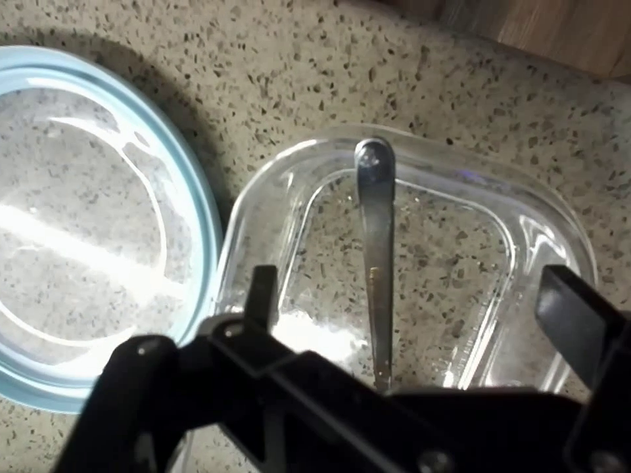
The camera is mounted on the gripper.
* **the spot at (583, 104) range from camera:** 20.0 centimetres
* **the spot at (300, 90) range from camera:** 22.1 centimetres
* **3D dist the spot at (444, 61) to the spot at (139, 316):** 19.8 centimetres
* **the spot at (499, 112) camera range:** 20.7 centimetres
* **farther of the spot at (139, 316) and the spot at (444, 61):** the spot at (139, 316)
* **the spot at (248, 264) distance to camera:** 23.5 centimetres
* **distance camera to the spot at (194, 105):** 23.2 centimetres
